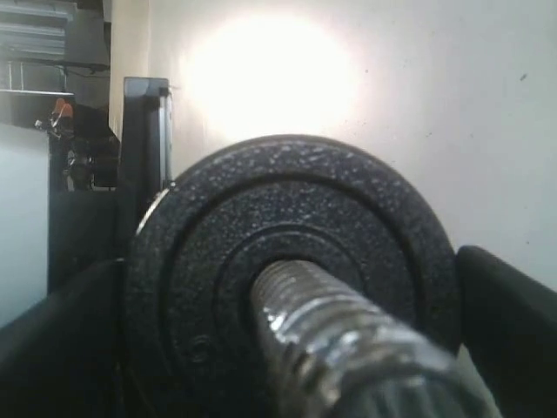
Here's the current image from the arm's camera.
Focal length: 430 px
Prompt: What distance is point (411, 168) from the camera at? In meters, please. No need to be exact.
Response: 0.22 meters

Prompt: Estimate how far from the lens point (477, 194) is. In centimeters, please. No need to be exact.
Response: 19 centimeters

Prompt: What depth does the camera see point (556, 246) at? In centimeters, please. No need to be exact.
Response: 16 centimeters

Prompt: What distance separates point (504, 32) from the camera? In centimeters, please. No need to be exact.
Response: 18 centimeters

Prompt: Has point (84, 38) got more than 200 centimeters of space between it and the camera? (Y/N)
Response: Y

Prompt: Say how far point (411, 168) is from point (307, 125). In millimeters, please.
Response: 117 millimeters

